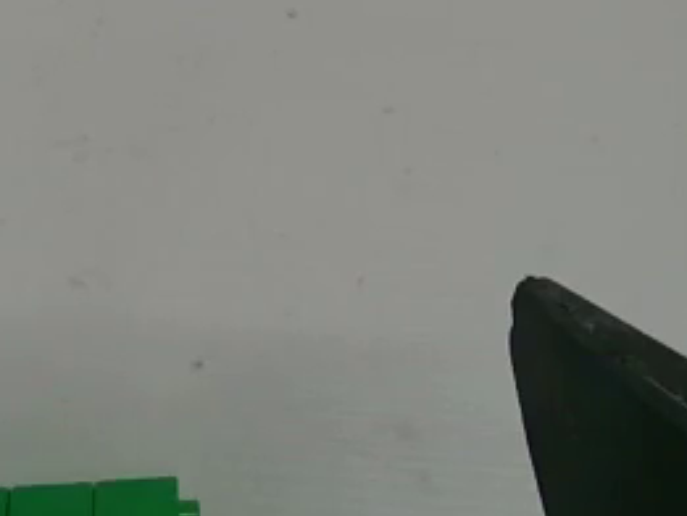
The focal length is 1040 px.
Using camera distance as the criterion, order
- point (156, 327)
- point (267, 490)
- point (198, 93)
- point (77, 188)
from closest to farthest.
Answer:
point (267, 490) < point (156, 327) < point (77, 188) < point (198, 93)

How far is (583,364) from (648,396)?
18 millimetres

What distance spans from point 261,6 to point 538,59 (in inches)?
4.11

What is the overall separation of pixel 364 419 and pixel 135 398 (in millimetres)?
63

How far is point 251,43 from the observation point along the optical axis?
378 millimetres

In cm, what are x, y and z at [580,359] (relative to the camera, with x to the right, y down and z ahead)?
(2.6, 1.1, 12.1)

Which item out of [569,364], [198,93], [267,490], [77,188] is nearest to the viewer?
[569,364]

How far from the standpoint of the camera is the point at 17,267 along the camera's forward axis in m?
0.312

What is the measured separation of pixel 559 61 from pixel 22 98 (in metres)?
0.192

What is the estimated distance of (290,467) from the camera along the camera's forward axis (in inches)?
10.97

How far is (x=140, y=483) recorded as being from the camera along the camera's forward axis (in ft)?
0.793

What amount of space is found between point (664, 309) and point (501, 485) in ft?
0.257

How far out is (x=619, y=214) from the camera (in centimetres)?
33.7

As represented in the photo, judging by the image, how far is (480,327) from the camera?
0.308 meters

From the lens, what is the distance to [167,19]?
0.384 m

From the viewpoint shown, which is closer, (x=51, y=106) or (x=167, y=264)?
(x=167, y=264)

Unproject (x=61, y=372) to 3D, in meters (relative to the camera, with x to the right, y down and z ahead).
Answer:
(-0.080, 0.032, 0.291)

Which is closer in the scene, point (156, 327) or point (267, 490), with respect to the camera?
point (267, 490)

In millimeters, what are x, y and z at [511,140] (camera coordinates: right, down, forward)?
(56, -40, 354)

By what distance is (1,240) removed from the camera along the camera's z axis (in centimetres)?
31.8

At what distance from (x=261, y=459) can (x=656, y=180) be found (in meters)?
0.161

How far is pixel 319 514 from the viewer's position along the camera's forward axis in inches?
10.67

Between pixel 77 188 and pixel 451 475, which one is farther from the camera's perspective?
pixel 77 188
